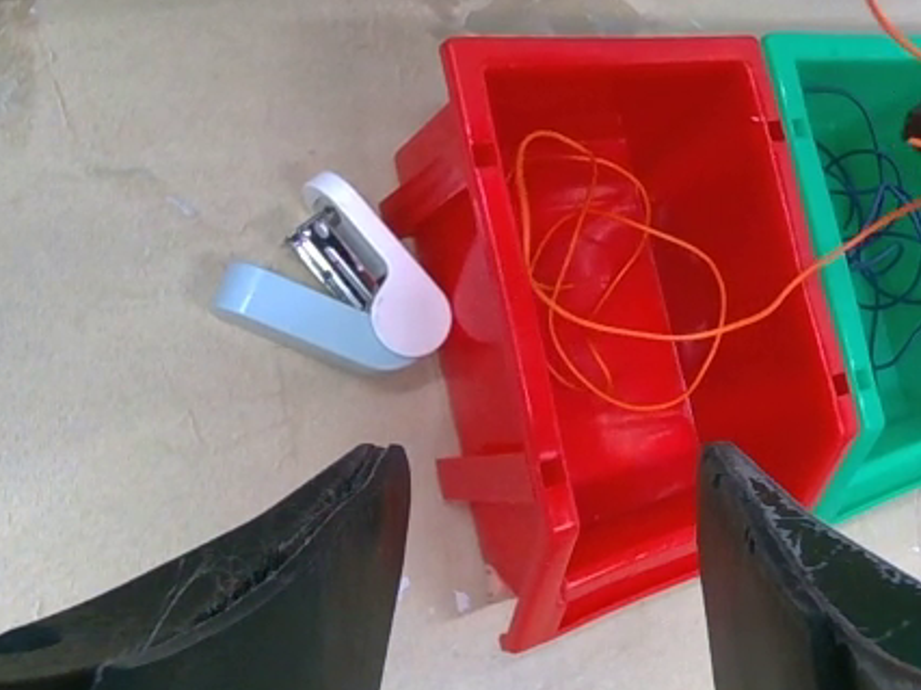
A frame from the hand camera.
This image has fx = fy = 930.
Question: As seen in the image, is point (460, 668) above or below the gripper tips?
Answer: Below

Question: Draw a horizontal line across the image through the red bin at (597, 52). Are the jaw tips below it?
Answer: Yes

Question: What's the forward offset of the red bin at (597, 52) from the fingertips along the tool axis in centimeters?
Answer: 16.8

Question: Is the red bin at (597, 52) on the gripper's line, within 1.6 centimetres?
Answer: No

